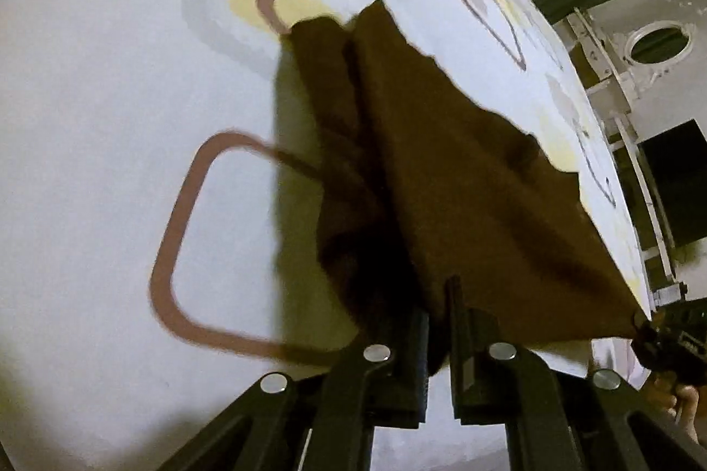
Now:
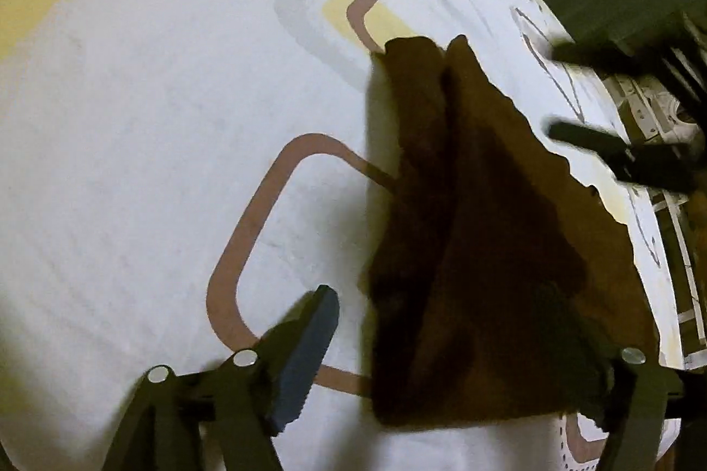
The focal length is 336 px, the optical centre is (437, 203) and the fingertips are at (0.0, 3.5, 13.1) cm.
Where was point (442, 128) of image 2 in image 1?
[353, 103]
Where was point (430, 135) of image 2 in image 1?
[344, 110]
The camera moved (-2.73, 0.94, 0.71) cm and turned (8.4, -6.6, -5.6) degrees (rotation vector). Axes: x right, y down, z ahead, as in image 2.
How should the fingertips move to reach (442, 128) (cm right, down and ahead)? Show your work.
Match in image 1: (353, 103)
Lens distortion: too large to triangulate
Depth ≈ 19.5 cm
Right of the camera = (x - centre x) * depth / focal length = (442 - 437) * 19.5 / 336 = 0.3 cm
Down from the camera = (y - centre y) * depth / focal length = (128 - 203) * 19.5 / 336 = -4.4 cm
From the fingertips = (right, down, depth) - fingertips = (0.3, -4.4, 19.5) - (0.0, 3.5, 13.1) = (0.3, -7.9, 6.4) cm
Would closing now pinch that exact spot? no
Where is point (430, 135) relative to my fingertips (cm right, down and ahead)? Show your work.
Match in image 1: (344, 110)
Lens distortion: too large to triangulate
Depth ≈ 18.7 cm
Right of the camera = (x - centre x) * depth / focal length = (430 - 437) * 18.7 / 336 = -0.4 cm
Down from the camera = (y - centre y) * depth / focal length = (135 - 203) * 18.7 / 336 = -3.8 cm
From the fingertips = (right, down, depth) - fingertips = (-0.4, -3.8, 18.7) - (0.0, 3.5, 13.1) = (-0.4, -7.3, 5.6) cm
Would closing now pinch that exact spot? no
